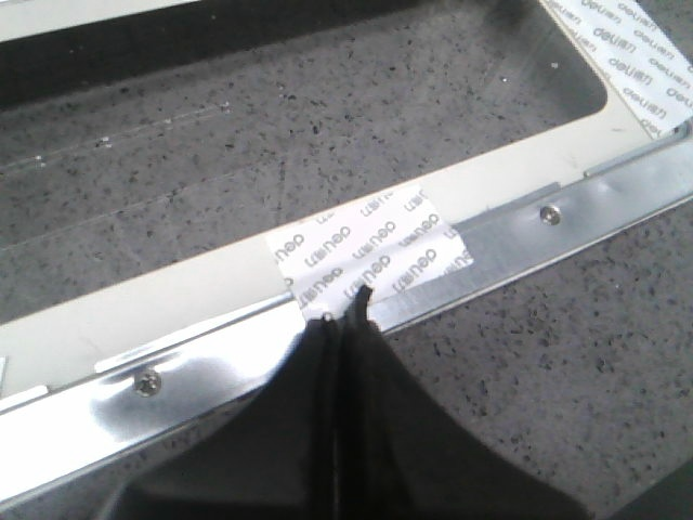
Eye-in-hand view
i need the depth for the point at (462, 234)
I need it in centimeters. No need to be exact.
15 cm

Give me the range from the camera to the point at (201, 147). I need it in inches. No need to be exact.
8 in

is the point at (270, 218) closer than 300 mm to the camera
yes

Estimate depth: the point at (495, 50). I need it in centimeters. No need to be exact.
24 cm

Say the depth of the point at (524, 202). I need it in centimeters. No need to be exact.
16 cm

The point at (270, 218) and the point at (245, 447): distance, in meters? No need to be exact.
0.12 m

